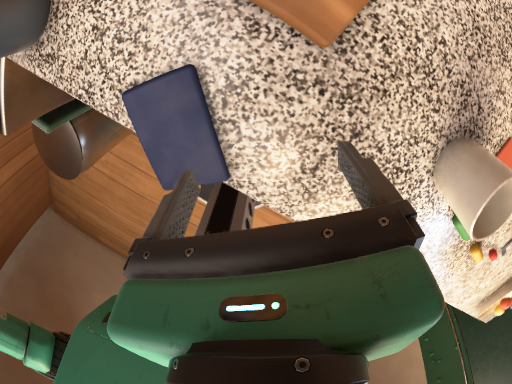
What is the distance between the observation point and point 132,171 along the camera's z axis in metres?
1.403

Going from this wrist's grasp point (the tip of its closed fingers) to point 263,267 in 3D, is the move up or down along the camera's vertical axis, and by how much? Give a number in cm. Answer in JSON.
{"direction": "down", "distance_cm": 4.2}

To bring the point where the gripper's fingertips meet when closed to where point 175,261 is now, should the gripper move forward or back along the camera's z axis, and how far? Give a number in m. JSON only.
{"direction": "back", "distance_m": 0.089}

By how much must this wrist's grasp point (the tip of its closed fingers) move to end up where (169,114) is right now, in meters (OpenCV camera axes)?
(-0.091, -0.057, 0.032)

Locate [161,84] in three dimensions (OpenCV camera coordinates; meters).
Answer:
(-0.089, -0.101, 0.177)

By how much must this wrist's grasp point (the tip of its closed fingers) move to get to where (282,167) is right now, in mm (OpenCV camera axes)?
(22, -7, 72)

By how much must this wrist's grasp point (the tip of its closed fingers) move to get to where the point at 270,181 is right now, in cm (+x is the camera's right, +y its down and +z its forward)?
(1.0, 0.7, 8.4)

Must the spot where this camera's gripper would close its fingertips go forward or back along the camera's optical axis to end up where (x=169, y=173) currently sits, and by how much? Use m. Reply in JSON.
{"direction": "forward", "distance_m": 0.074}

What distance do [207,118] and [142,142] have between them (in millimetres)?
82

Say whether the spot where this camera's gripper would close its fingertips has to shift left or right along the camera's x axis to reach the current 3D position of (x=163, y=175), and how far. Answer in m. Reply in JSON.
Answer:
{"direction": "left", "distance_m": 0.114}

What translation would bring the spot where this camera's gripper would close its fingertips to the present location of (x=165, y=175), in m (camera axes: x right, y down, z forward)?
(-0.111, 0.000, 0.076)

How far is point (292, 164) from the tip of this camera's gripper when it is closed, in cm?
7.7

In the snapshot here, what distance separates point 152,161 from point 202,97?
0.315 feet

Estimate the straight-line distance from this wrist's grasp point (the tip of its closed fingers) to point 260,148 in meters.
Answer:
0.066

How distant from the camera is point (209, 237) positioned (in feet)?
0.269

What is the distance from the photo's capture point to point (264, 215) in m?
1.541

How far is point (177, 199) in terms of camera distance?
0.136m

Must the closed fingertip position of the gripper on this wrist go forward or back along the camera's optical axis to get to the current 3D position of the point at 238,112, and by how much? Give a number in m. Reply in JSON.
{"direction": "forward", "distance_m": 0.039}

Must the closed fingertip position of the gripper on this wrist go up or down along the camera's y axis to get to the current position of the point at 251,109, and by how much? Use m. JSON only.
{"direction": "up", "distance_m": 0.060}

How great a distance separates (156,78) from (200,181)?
12.1cm
